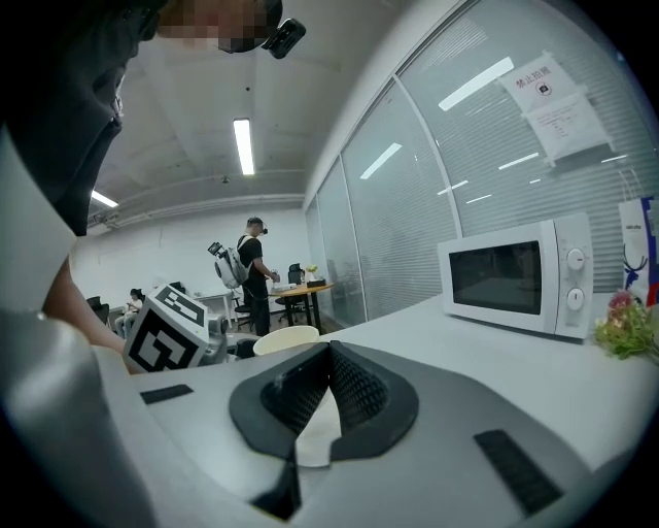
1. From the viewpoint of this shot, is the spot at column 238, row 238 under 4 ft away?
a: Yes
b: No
b
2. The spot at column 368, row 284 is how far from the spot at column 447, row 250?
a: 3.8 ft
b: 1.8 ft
a
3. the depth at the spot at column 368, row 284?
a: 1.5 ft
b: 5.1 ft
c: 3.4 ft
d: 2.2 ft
b
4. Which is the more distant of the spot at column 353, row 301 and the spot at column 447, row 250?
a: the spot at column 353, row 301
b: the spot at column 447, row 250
a
